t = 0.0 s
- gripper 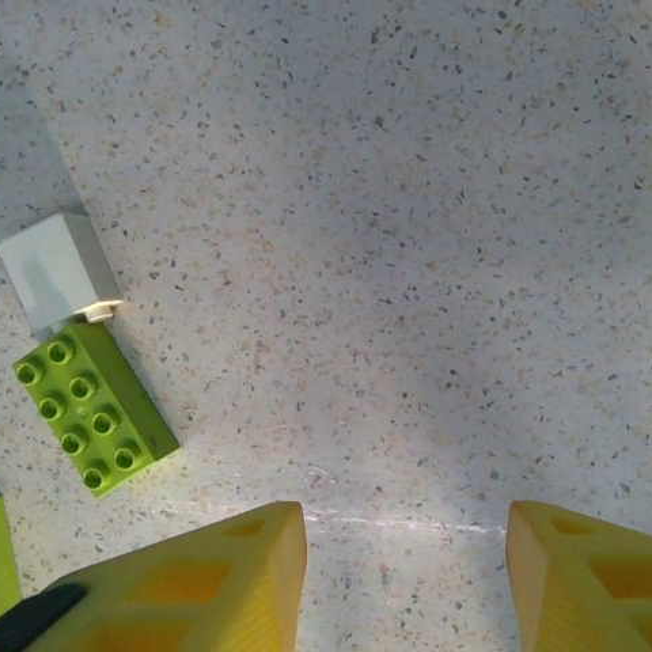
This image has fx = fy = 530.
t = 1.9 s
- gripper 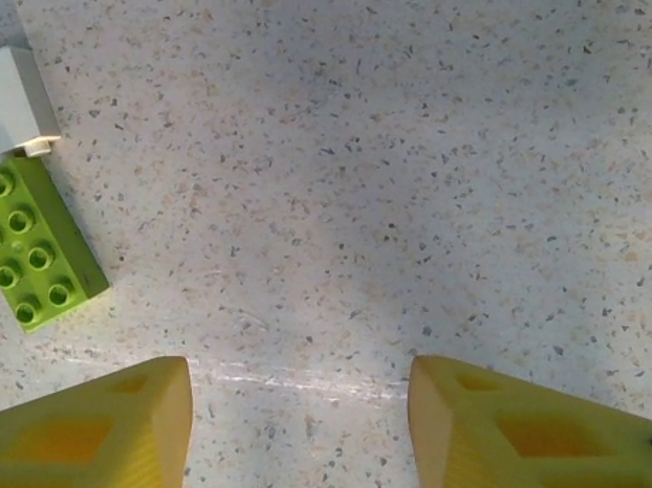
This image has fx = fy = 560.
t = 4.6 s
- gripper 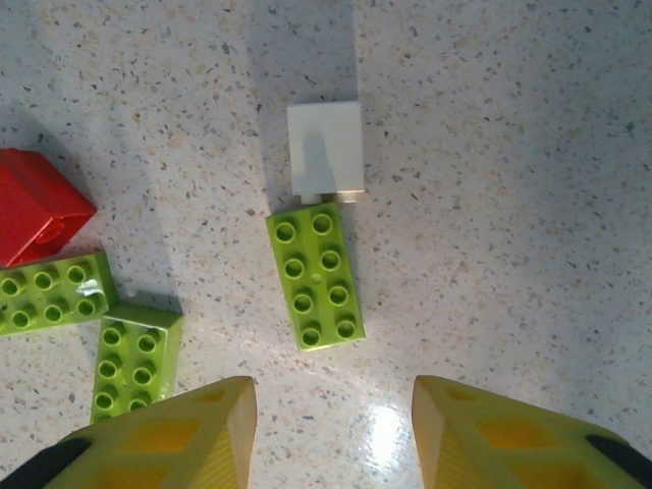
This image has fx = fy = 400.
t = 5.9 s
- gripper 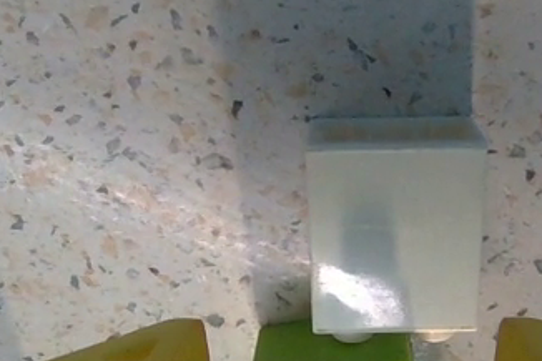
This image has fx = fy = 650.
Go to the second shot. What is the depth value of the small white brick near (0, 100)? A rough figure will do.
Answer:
approx. 0.22m
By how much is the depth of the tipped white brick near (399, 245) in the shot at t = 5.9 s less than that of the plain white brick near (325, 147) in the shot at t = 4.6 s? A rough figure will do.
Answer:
0.05m
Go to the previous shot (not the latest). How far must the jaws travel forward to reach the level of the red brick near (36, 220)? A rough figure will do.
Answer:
approx. 0.08m
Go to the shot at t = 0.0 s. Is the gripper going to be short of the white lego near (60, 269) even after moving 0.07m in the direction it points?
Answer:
yes
